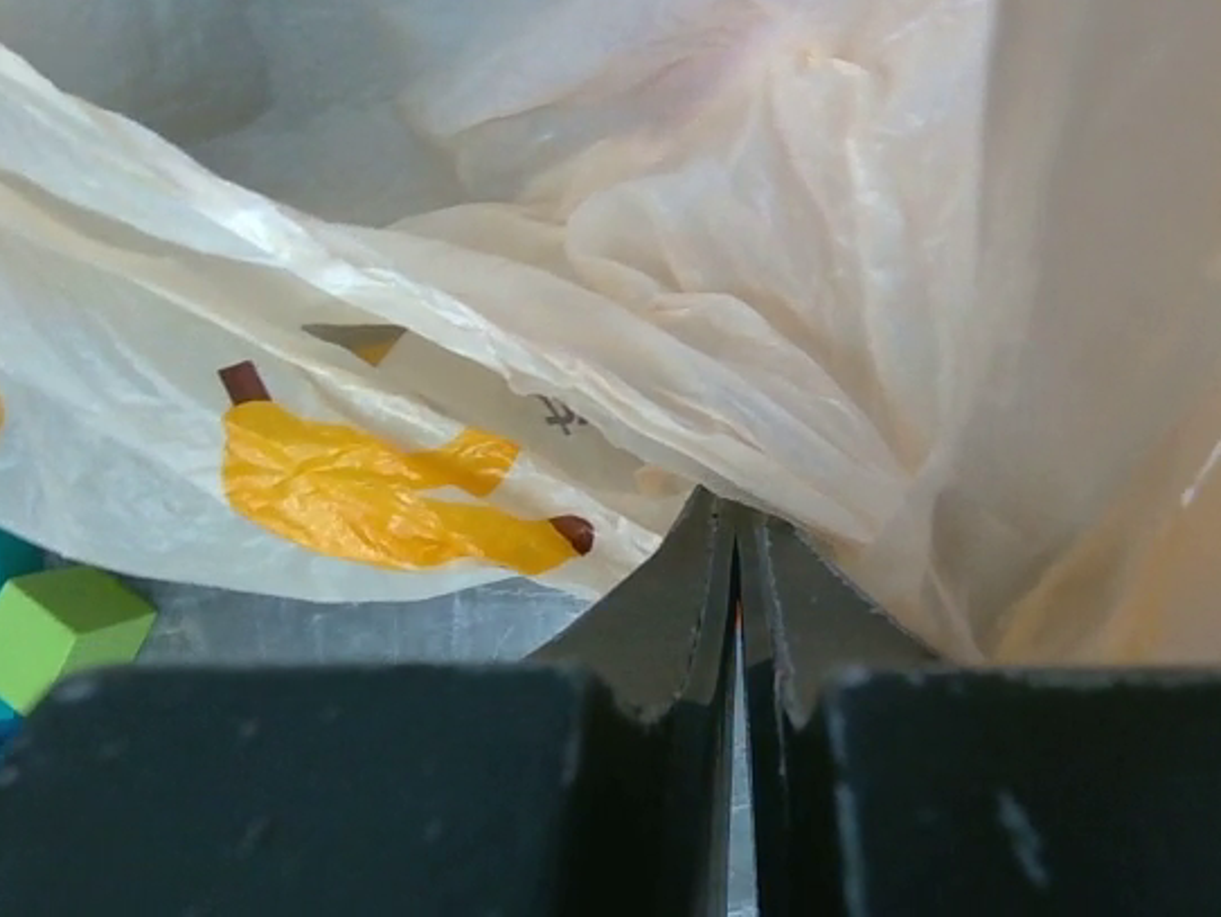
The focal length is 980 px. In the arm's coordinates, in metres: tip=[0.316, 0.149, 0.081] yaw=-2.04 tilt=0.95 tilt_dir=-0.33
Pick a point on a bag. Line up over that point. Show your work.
Bag: pixel (1120, 264)
Going straight down, the gripper lands at: (803, 471)
Gap right in the picture: about 0.070 m
Gap up in the picture: about 0.044 m
Picture right, in the arm's axes = (cos(yaw), sin(yaw)) = (cos(-2.04), sin(-2.04)) = (-0.452, -0.892)
Picture up, in the arm's axes = (-sin(yaw), cos(yaw)) = (0.892, -0.452)
Move = gap right * picture right + gap up * picture up = 0.070 * (-0.452, -0.892) + 0.044 * (0.892, -0.452) = (0.008, -0.082) m
Goal = tip + move = (0.316, 0.149) + (0.008, -0.082) = (0.324, 0.067) m
Distance to move = sqrt(0.008^2 + (-0.082)^2) = 0.082 m
Lined up to begin with (within 0.02 m)? 0.082 >= 0.02, so no
